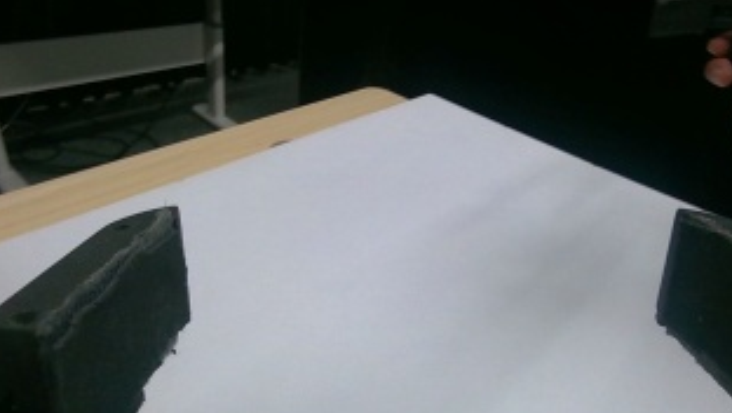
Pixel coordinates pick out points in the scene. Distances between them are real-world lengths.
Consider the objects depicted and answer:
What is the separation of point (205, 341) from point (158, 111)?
6.773 ft

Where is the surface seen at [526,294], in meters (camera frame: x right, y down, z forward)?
(0.133, 0.072, 0.418)

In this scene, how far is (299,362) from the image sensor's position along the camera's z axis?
33.9 centimetres

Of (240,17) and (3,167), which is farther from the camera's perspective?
(240,17)

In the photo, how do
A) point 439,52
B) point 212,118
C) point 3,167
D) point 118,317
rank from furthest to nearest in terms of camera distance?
1. point 212,118
2. point 3,167
3. point 439,52
4. point 118,317

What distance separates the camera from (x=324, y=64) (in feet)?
5.756

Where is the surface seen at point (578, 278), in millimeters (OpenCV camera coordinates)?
(186, 62, 441)

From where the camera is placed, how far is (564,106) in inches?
35.76

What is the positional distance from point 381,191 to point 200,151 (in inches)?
8.46

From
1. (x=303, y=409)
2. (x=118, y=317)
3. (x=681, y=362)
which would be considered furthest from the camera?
(x=681, y=362)

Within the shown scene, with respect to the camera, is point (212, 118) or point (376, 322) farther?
point (212, 118)

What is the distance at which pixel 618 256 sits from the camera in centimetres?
47.2

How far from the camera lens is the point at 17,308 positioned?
0.199ft

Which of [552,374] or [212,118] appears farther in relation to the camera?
[212,118]

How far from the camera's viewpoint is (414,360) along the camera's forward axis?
350 mm

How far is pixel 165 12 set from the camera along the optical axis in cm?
222.1

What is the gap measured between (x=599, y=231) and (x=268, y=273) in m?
0.326

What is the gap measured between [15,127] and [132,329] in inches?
90.06

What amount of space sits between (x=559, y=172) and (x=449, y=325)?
30.0cm

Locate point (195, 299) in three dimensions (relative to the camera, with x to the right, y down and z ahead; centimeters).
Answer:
(-12.3, 6.7, 37.5)

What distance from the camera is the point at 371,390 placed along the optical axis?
32.7cm

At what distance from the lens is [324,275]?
1.348 feet

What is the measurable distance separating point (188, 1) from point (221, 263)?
2.199 m
